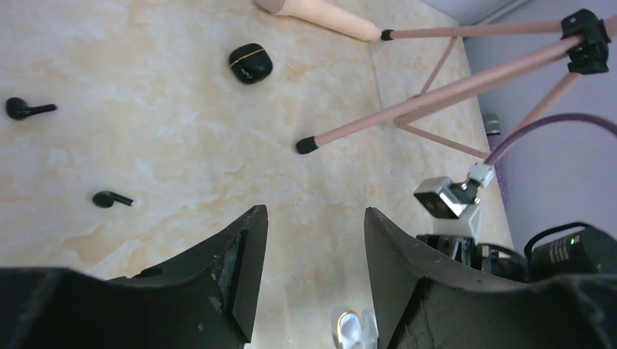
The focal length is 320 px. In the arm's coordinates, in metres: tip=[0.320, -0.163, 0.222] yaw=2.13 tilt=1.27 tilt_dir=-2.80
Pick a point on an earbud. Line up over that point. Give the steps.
Earbud: pixel (18, 109)
Going straight down, the gripper lands at: (192, 250)
Offset right in the image ≈ -0.153 m
Offset up in the image ≈ 0.099 m
Image right, in the arm's axes = (cos(yaw), sin(yaw)) = (cos(2.13), sin(2.13)) = (-0.531, 0.848)
Image up, in the arm's axes = (-sin(yaw), cos(yaw)) = (-0.848, -0.531)
Move = offset right * image right + offset up * image up = -0.153 * (-0.531, 0.848) + 0.099 * (-0.848, -0.531) = (-0.003, -0.182) m
New position = tip + move = (0.320, -0.163) + (-0.003, -0.182) = (0.317, -0.345) m
Distance to move = sqrt((-0.003)^2 + (-0.182)^2) = 0.182 m
Already lined up (within 0.02 m)? 0.182 >= 0.02, so no
